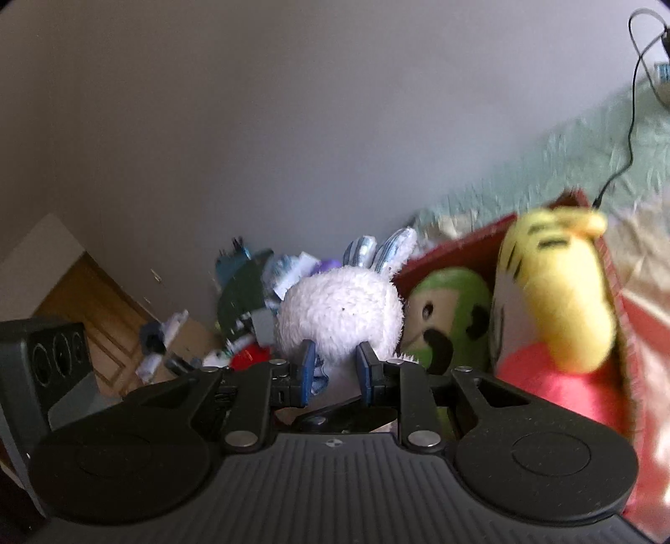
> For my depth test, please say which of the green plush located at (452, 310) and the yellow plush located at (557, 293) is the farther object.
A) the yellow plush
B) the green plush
B) the green plush
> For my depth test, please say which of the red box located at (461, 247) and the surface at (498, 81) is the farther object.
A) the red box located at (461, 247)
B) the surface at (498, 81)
B) the surface at (498, 81)
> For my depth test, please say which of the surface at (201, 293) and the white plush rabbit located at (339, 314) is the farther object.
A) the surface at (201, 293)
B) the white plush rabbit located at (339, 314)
A) the surface at (201, 293)
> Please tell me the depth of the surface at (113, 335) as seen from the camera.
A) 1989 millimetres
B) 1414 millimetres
A) 1989 millimetres
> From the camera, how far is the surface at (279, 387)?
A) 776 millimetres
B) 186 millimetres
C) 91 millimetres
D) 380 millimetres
C) 91 millimetres
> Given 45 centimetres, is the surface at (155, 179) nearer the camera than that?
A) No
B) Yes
A) No
